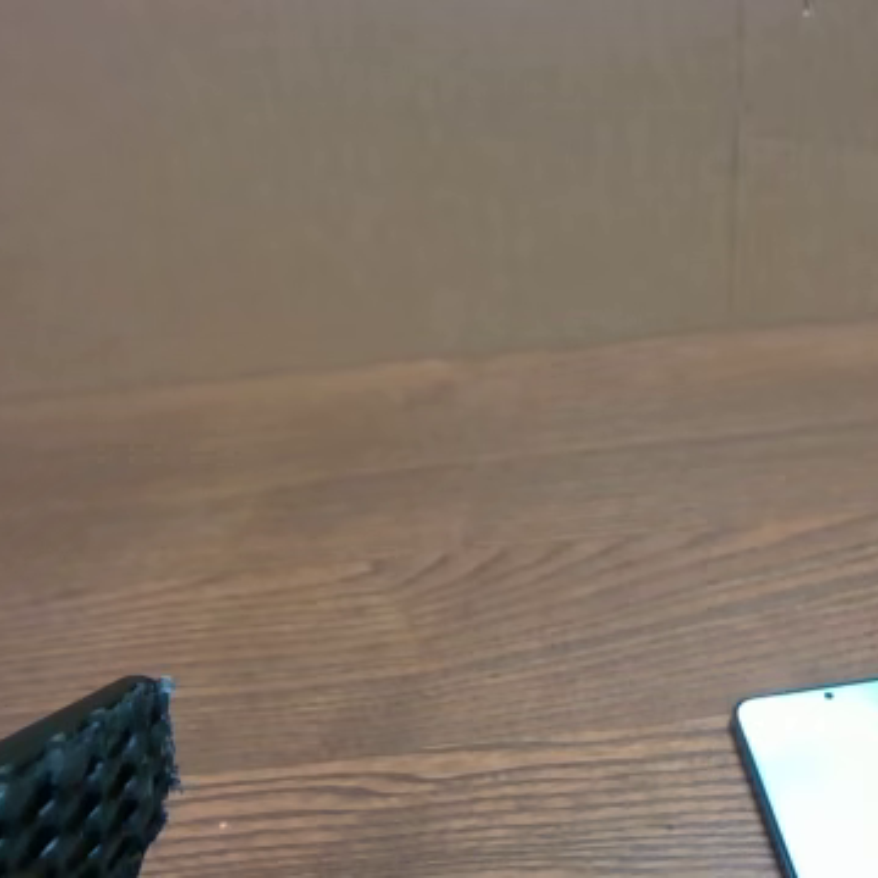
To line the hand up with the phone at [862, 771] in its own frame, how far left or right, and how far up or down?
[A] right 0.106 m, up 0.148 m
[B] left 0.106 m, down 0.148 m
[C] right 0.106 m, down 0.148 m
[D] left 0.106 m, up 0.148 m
[C] right 0.106 m, down 0.148 m
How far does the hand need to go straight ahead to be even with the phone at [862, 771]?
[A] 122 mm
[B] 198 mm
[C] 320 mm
[A] 122 mm
